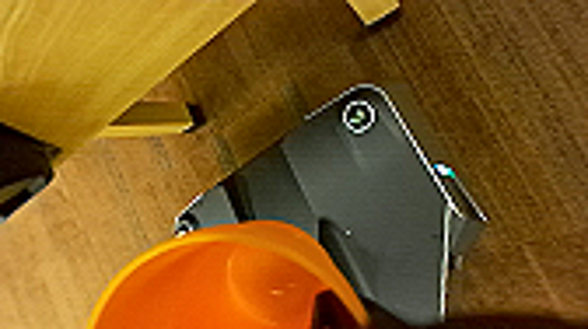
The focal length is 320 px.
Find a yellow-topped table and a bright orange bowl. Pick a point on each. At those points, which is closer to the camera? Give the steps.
Yellow-topped table: at (96, 61), depth ≈ 20.2 cm
Bright orange bowl: at (232, 281), depth ≈ 15.7 cm
Depths: 15.7 < 20.2
Answer: bright orange bowl
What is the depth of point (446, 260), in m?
0.489
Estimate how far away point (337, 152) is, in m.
0.565
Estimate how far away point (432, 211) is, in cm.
48.8
